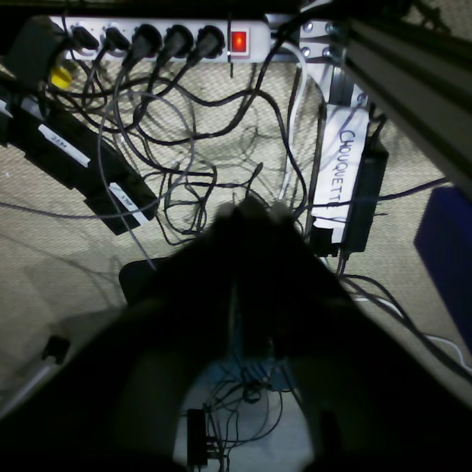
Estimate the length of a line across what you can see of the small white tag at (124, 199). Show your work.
Physical size ≈ 9.4 cm
Opposite edges: (111, 182), (145, 224)
Apparent size = √((145 − 111)² + (224 − 182)²) = 54 px
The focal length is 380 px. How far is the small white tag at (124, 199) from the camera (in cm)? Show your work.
Distance = focal length × physical size ÷ apparent size = 380 × 9.4 ÷ 54 = 66.1 cm
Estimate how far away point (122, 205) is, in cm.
65.6
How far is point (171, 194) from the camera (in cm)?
70.5
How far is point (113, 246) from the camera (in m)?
0.78
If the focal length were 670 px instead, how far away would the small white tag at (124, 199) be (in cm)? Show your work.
Distance = focal length × physical size ÷ apparent size = 670 × 9.4 ÷ 54 = 116.6 cm
